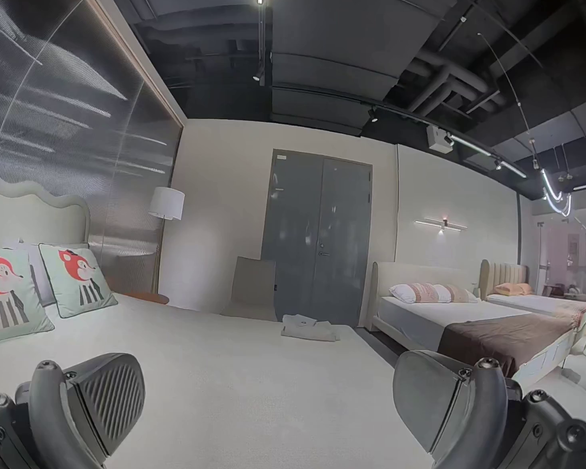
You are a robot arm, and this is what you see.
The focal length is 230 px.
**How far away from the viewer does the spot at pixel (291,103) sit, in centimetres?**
Roughly 262.1 centimetres from the viewpoint.

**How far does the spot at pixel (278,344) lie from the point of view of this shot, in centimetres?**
Somewhere near 96.8 centimetres.

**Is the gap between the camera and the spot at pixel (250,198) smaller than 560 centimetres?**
yep

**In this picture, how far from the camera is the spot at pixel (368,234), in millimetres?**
The spot at pixel (368,234) sits about 3087 millimetres away.

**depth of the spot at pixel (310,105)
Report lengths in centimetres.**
It's roughly 262.9 centimetres from the lens.

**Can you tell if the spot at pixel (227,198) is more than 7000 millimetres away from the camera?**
nope

